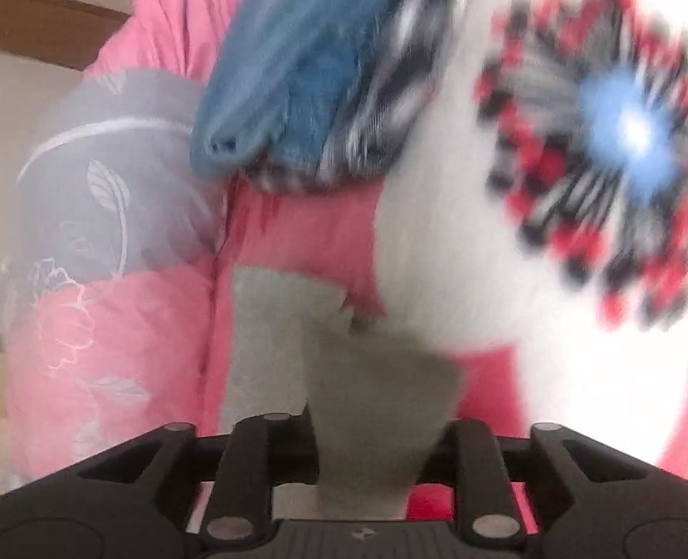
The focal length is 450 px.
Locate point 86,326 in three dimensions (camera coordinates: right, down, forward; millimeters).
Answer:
(-253, 45, 390)

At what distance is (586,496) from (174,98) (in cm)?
53.9

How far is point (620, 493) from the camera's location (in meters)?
0.058

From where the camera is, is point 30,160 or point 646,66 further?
point 30,160

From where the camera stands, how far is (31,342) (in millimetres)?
383

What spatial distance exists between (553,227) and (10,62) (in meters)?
3.117

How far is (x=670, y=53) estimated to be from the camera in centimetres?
10.7

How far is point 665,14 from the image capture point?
10.7 cm

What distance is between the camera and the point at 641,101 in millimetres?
111

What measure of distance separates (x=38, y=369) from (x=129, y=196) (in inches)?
8.02

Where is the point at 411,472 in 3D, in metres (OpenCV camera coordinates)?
(0.015, 0.045, 0.098)

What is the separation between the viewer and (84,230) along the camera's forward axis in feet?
1.304

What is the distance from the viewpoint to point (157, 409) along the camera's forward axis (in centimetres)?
42.7

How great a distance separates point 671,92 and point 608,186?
43mm

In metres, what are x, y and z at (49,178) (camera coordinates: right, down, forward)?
(-0.307, -0.106, 0.391)

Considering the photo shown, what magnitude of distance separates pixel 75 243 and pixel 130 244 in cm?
5.9

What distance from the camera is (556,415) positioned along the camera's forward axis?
0.372 ft

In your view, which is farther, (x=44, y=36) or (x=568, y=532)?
(x=44, y=36)

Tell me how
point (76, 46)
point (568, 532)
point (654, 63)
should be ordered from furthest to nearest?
1. point (76, 46)
2. point (654, 63)
3. point (568, 532)

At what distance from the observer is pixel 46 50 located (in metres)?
1.912

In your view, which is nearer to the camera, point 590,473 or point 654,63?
point 590,473

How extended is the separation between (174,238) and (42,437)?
0.855ft

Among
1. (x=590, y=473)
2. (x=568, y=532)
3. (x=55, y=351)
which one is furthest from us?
(x=55, y=351)
